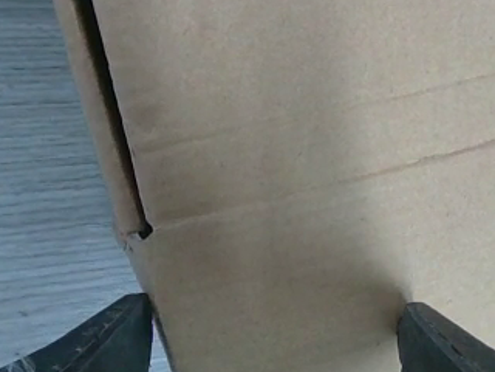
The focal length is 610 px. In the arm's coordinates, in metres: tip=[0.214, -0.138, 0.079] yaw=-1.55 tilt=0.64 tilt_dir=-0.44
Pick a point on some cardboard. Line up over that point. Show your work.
Cardboard: pixel (466, 87)
Spot straight below the gripper: (270, 303)
Offset right in the picture ≈ 0.046 m
Offset up in the picture ≈ 0.051 m
Picture right, in the arm's axes = (cos(yaw), sin(yaw)) = (cos(-1.55), sin(-1.55)) = (0.021, -1.000)
Picture up, in the arm's axes = (-sin(yaw), cos(yaw)) = (1.000, 0.021)
Move = offset right · picture right + offset up · picture up = 0.046 · (0.021, -1.000) + 0.051 · (1.000, 0.021) = (0.052, -0.045) m
Goal = tip + move = (0.214, -0.138) + (0.052, -0.045) = (0.266, -0.183) m
Length of the move = √(0.052² + (-0.045)²) = 0.069 m
Already lined up (within 0.02 m)? 0.069 ≥ 0.02, so no
